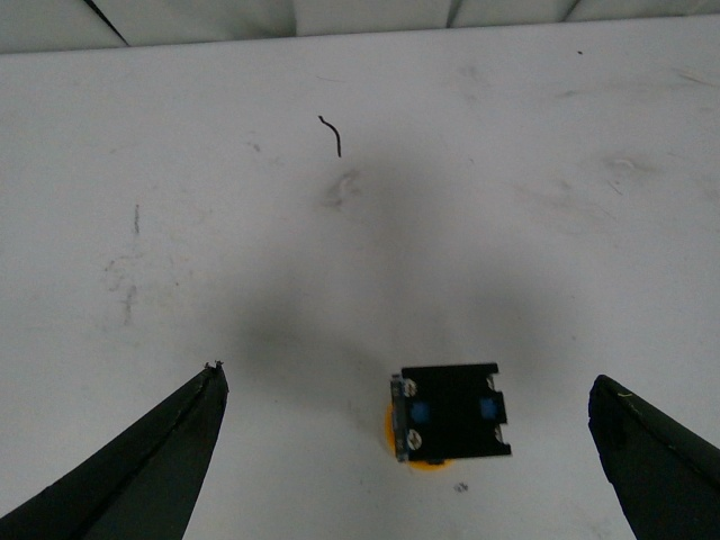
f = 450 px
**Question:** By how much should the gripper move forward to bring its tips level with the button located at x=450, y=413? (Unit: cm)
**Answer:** 2.3 cm.

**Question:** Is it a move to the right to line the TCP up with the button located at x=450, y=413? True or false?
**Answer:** True.

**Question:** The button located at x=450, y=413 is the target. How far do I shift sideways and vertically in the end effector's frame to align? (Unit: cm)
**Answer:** 1.9 cm right / 3.8 cm down.

